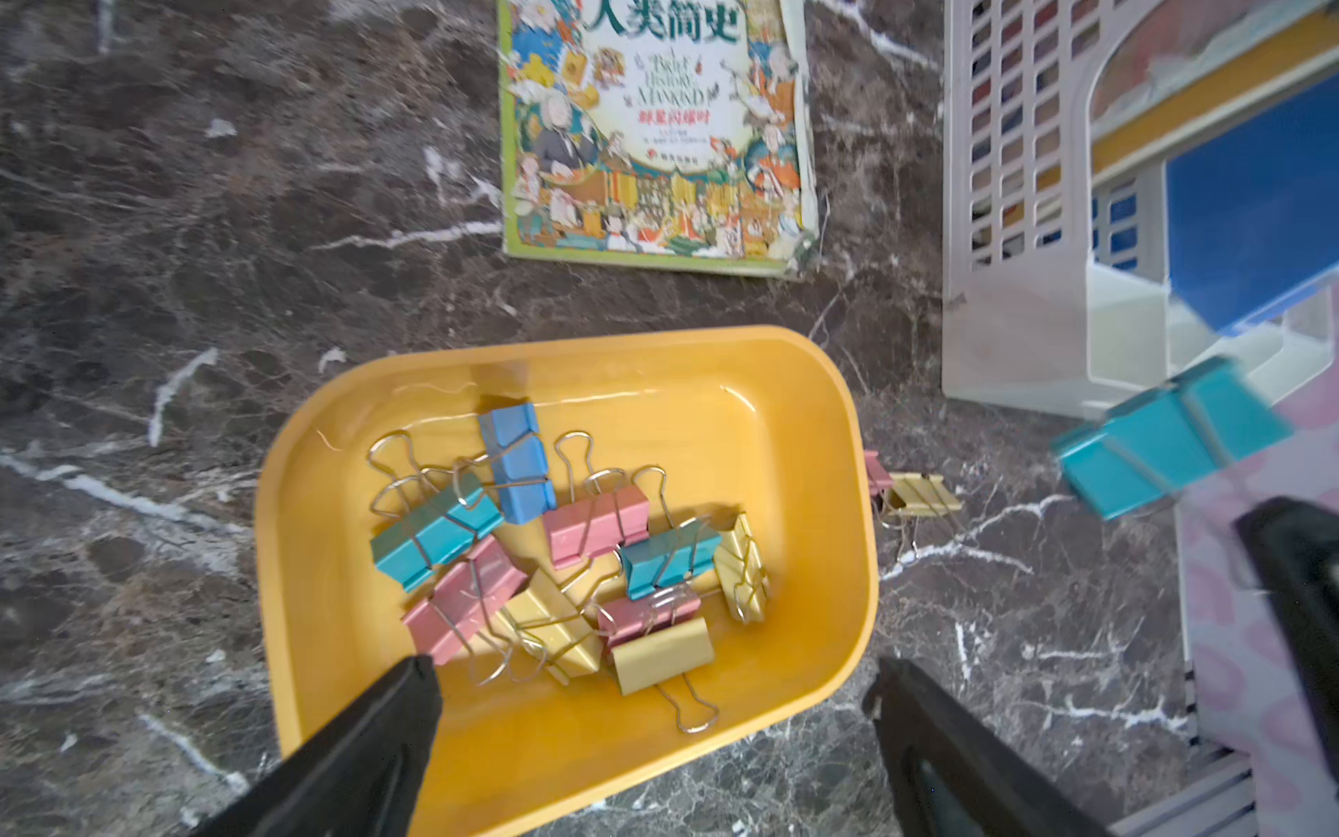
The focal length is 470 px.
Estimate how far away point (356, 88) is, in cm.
22.1
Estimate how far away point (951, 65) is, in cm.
35.6
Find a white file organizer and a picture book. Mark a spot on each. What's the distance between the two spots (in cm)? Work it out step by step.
White file organizer: pixel (1067, 333), depth ≈ 26.9 cm
Picture book: pixel (657, 167), depth ≈ 26.5 cm
Offset across the image ≈ 25.2 cm
Depth offset = 26.9 - 26.5 = 0.4 cm
Distance = √(offset across the image² + depth offset²) = √(25.2² + 0.4²) = 25.2 cm
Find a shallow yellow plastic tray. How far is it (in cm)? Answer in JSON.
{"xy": [727, 405], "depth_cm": 27.5}
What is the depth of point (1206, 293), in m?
0.283
